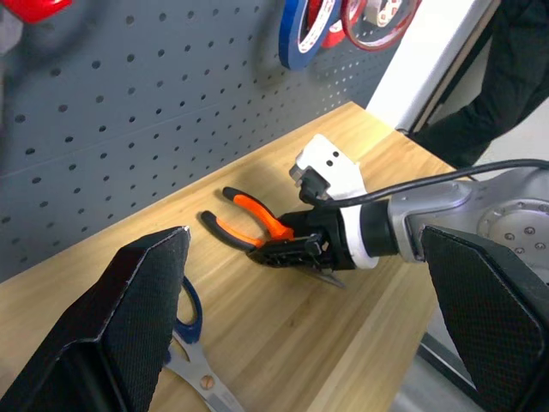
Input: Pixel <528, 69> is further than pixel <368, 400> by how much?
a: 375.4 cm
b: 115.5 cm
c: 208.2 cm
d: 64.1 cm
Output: d
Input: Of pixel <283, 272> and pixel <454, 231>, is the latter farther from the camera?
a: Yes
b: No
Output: b
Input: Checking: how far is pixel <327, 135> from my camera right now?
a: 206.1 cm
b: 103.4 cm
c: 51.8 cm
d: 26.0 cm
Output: c
